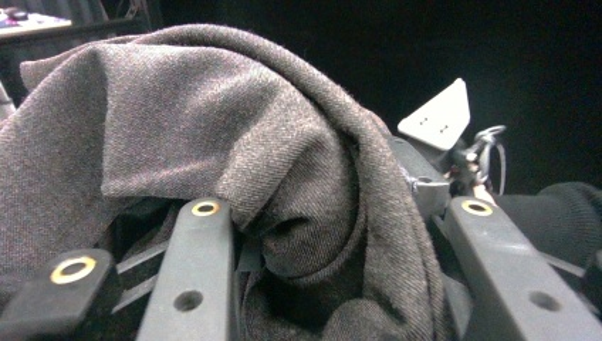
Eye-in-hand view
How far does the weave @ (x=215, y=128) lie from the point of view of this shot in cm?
7.8 cm.
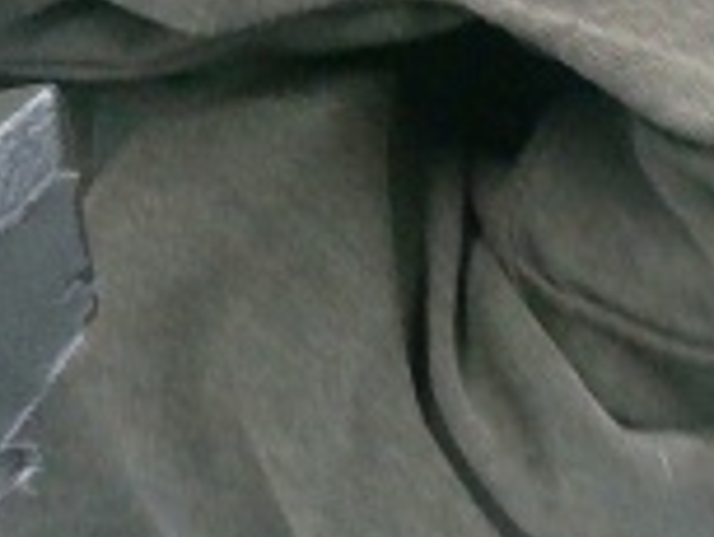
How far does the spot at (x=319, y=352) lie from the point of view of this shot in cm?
14.8 cm.
